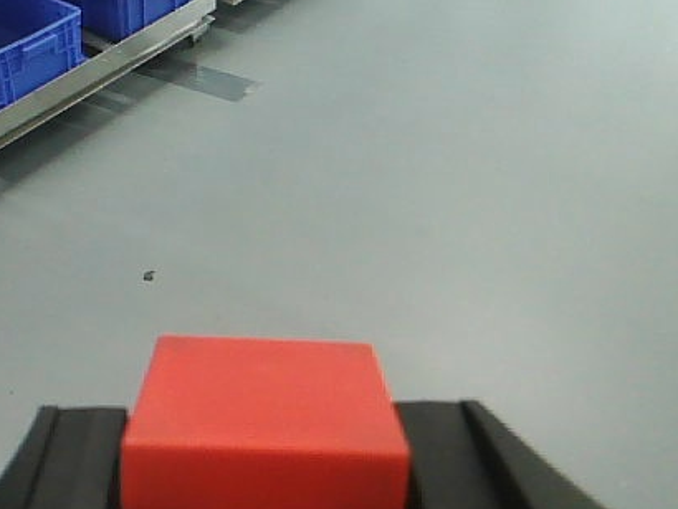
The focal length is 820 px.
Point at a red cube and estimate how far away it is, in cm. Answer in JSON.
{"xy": [265, 463], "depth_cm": 9.7}
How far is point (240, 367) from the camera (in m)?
0.12
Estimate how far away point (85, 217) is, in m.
1.97
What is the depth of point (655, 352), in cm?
147.4
